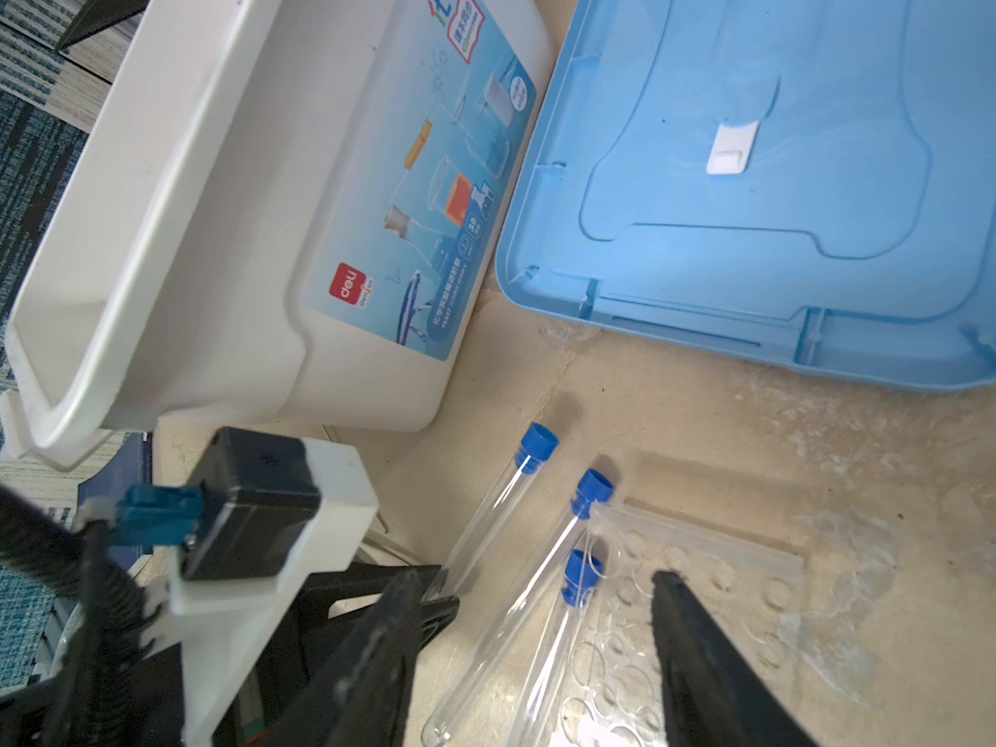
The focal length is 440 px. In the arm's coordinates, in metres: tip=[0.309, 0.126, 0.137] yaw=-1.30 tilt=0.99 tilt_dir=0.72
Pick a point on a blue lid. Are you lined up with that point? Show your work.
Blue lid: at (584, 570)
Going straight down, the gripper lands at: (685, 572)
Offset right in the picture ≈ -0.042 m
Offset up in the picture ≈ 0.000 m
Picture right, in the arm's axes = (cos(yaw), sin(yaw)) = (cos(-1.30), sin(-1.30)) = (0.267, -0.964)
Picture up, in the arm's axes = (-sin(yaw), cos(yaw)) = (0.964, 0.267)
Move = offset right · picture right + offset up · picture up = -0.042 · (0.267, -0.964) + 0.000 · (0.964, 0.267) = (-0.011, 0.040) m
Goal = tip + move = (0.309, 0.126) + (-0.011, 0.040) = (0.298, 0.166) m
Length of the move = √((-0.011)² + 0.040²) = 0.041 m
Lined up (within 0.02 m)? 0.041 ≥ 0.02, so no
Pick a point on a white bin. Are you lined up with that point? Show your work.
White bin: at (256, 271)
Going straight down, the gripper lands at: (685, 572)
Offset right in the picture ≈ -0.115 m
Offset up in the picture ≈ 0.106 m
Picture right, in the arm's axes = (cos(yaw), sin(yaw)) = (cos(-1.30), sin(-1.30)) = (0.267, -0.964)
Picture up, in the arm's axes = (-sin(yaw), cos(yaw)) = (0.964, 0.267)
Move = offset right · picture right + offset up · picture up = -0.115 · (0.267, -0.964) + 0.106 · (0.964, 0.267) = (0.071, 0.139) m
Goal = tip + move = (0.309, 0.126) + (0.071, 0.139) = (0.380, 0.265) m
Length of the move = √(0.071² + 0.139²) = 0.156 m
Lined up (within 0.02 m)? 0.156 ≥ 0.02, so no
